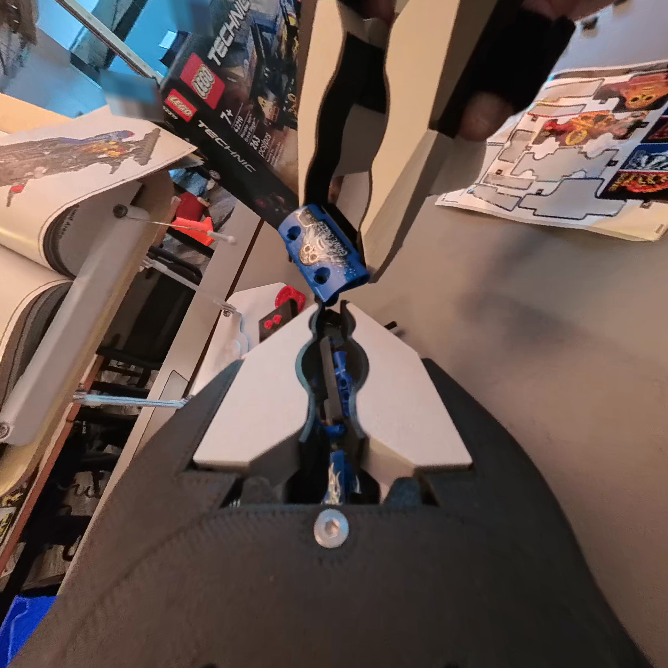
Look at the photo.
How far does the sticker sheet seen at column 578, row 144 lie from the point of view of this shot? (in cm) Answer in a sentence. The camera sees the sticker sheet seen at column 578, row 144 at a depth of 18.3 centimetres.
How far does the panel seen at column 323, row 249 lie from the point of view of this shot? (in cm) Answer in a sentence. The camera sees the panel seen at column 323, row 249 at a depth of 14.0 centimetres.
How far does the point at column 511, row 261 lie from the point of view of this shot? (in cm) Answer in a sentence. The camera sees the point at column 511, row 261 at a depth of 18.9 centimetres.
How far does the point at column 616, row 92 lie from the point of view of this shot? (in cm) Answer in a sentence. The camera sees the point at column 616, row 92 at a depth of 17.9 centimetres.
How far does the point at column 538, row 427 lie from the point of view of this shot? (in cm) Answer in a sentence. The camera sees the point at column 538, row 427 at a depth of 14.8 centimetres.
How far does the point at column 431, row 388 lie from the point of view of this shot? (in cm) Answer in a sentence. The camera sees the point at column 431, row 388 at a depth of 8.3 centimetres.
